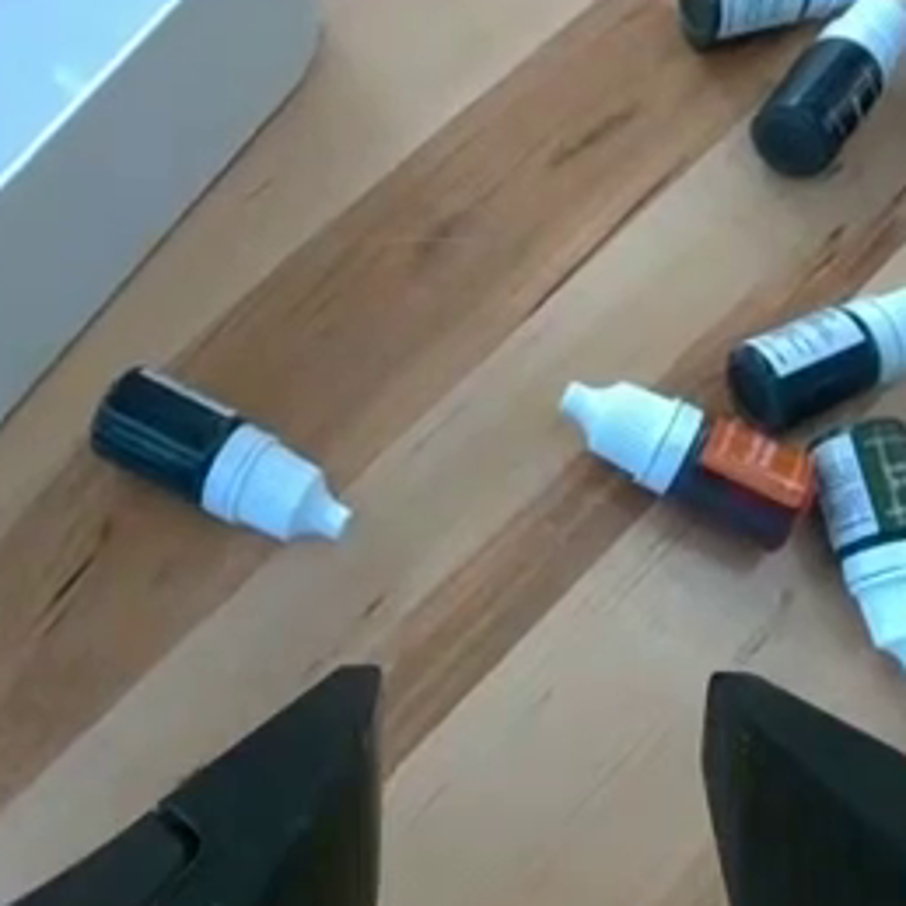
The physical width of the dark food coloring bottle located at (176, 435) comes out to 1.7 centimeters.
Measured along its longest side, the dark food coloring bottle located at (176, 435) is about 5.1 centimeters.
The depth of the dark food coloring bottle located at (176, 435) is 20.9 centimeters.
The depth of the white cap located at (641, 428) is 21.3 centimeters.
